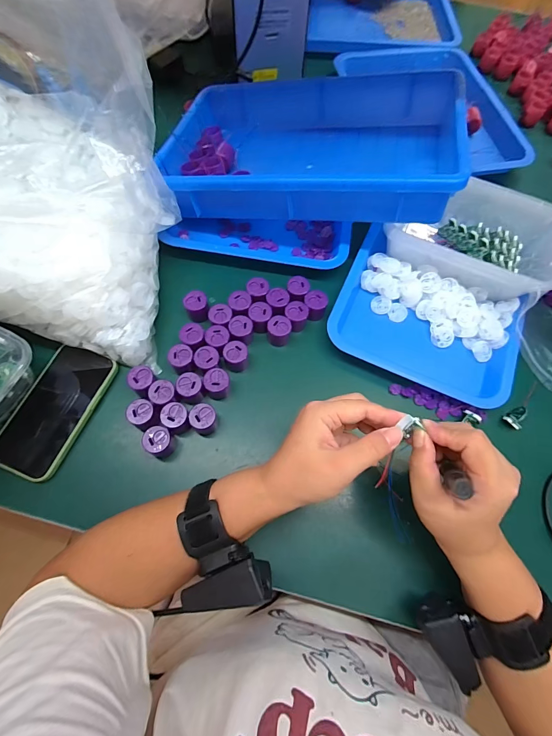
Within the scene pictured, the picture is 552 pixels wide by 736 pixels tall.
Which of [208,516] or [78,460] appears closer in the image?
[208,516]

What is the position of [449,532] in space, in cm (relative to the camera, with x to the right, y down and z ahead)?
(13.6, 12.9, 27.0)

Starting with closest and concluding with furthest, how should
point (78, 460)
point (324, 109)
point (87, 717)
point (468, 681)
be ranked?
point (87, 717)
point (468, 681)
point (78, 460)
point (324, 109)

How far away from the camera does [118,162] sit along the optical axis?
1.116ft

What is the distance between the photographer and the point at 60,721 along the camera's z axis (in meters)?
0.18

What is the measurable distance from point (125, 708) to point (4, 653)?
0.277 feet

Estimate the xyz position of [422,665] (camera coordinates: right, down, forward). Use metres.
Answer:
(0.175, 0.355, 0.411)

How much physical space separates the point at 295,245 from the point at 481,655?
48.7 centimetres

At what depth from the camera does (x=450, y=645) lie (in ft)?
0.93

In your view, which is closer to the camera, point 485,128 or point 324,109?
point 324,109

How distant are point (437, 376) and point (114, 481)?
0.40 metres

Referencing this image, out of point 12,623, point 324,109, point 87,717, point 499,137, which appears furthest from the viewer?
point 499,137

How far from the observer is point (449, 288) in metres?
0.45

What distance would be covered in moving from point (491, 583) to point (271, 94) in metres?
0.66

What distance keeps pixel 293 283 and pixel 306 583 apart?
0.34 m

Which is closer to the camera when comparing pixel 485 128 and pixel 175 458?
pixel 175 458

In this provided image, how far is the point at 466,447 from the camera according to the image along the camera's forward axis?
0.25m

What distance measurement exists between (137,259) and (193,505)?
273mm

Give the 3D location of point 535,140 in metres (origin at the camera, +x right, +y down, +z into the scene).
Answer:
(0.483, -0.424, 0.640)

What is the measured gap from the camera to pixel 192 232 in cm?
49.7

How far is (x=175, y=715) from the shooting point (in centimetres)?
23.5

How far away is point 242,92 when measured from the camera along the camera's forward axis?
52.9 cm

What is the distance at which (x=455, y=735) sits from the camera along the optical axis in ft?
0.78
